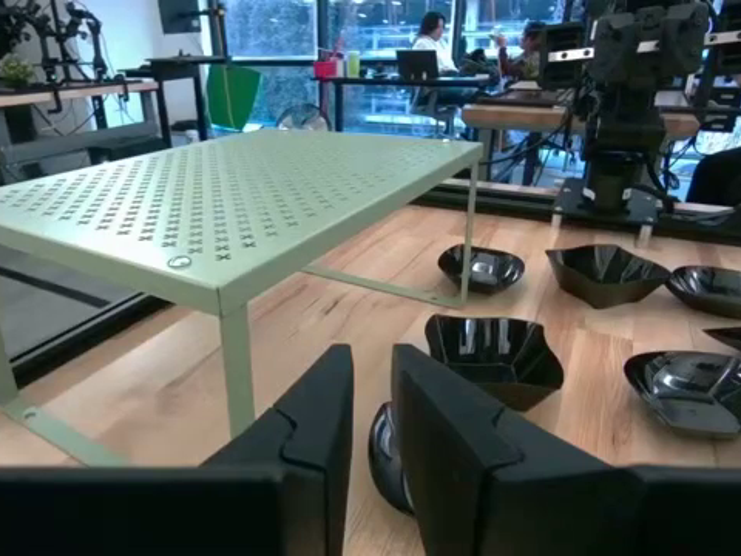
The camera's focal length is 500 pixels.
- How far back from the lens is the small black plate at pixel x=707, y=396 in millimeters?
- 324 millimetres
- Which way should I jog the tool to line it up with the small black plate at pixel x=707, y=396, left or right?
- Right
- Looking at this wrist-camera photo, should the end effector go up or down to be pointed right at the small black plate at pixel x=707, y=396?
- Down
